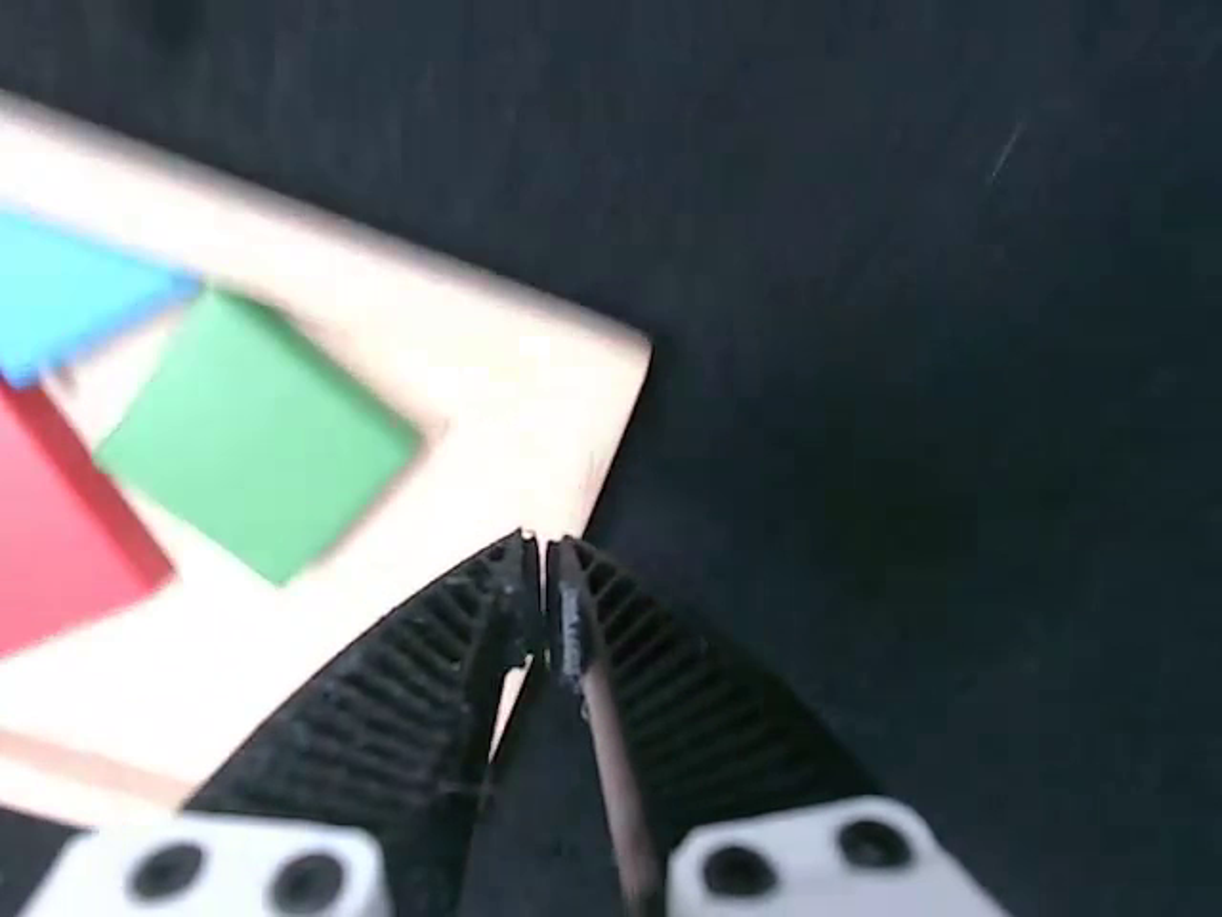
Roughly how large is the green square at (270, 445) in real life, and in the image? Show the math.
Actual span ≈ 3.6 cm
Edges: (156, 369), (364, 508)
Span in pixels = √((364 - 156)² + (508 - 369)²) = 250 px
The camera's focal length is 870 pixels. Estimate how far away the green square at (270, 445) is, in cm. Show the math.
Distance = focal length · actual span / span in pixels = 870 · 3.6 / 250 = 12.5 cm
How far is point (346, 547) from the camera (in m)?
0.147
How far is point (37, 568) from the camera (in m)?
0.144
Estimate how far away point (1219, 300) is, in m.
0.126
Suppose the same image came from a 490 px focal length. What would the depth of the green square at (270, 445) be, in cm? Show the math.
Distance = focal length · actual span / span in pixels = 490 · 3.6 / 250 = 7.1 cm
